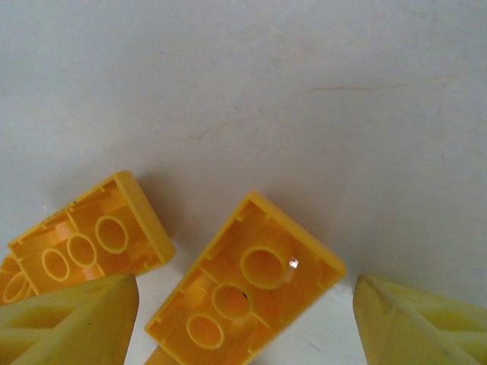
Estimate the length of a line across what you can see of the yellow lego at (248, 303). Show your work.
True size ≈ 3.1 cm
Edge pixels: (196, 262), (281, 330)
Size in pixels = √((281 − 196)² + (330 − 262)²) = 109 px
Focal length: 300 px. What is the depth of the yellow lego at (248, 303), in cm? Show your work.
Distance = focal length × true size ÷ size in pixels = 300 × 3.1 ÷ 109 = 8.5 cm
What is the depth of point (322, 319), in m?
0.104
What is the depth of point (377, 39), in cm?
7.9
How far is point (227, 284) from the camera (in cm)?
8.8
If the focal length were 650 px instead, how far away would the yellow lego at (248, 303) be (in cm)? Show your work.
Distance = focal length × true size ÷ size in pixels = 650 × 3.1 ÷ 109 = 18.5 cm
